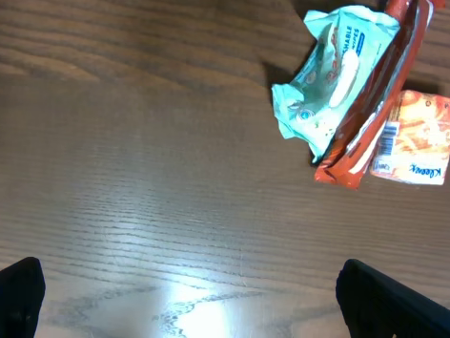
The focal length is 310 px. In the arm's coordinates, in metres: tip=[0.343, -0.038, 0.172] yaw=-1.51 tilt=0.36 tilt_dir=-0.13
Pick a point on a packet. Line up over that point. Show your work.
Packet: pixel (418, 137)
Going straight down, the gripper lands at: (172, 183)
Error right in the image ≈ 0.199 m
Error up in the image ≈ 0.043 m
Image right, in the arm's axes = (cos(yaw), sin(yaw)) = (cos(-1.51), sin(-1.51)) = (0.061, -0.998)
Image up, in the arm's axes = (-sin(yaw), cos(yaw)) = (0.998, 0.061)
Move = error right × image right + error up × image up = 0.199 × (0.061, -0.998) + 0.043 × (0.998, 0.061) = (0.055, -0.196) m
New position = tip + move = (0.343, -0.038) + (0.055, -0.196) = (0.398, -0.234) m
Distance to move = √(0.055² + (-0.196)²) = 0.204 m
Lined up before moving (within 0.02 m)? 0.204 ≥ 0.02, so no
